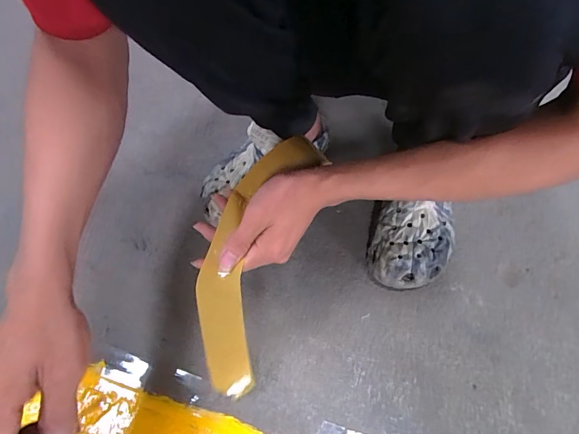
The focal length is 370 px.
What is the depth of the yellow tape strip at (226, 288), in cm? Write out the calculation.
Edges: (301, 136), (214, 390)
Physical size ≈ 27.9 cm
Size in pixels = √((301 - 214)² + (390 - 136)²) = 268 px
Depth = focal length · physical size / size in pixels = 370 · 27.9 / 268 = 38.5 cm
